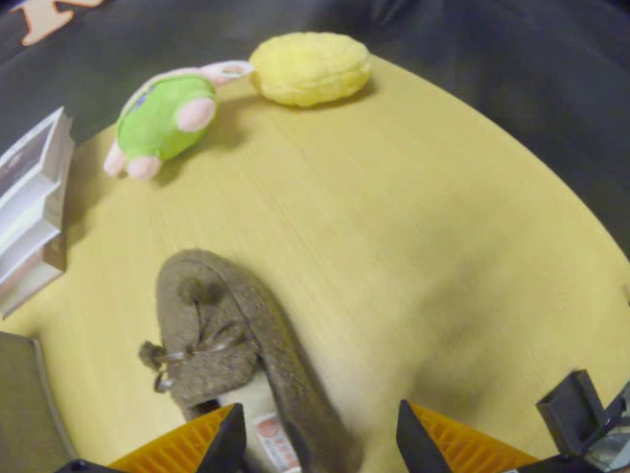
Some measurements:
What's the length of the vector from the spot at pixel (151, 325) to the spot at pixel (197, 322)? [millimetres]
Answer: 107 millimetres
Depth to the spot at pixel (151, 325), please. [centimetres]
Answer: 25.6 centimetres
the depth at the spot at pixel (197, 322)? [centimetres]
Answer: 18.8 centimetres
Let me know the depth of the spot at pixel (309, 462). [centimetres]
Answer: 12.8 centimetres
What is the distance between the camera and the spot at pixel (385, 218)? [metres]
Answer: 0.292 metres
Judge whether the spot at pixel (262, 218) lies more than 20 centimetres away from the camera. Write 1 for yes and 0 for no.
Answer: 1
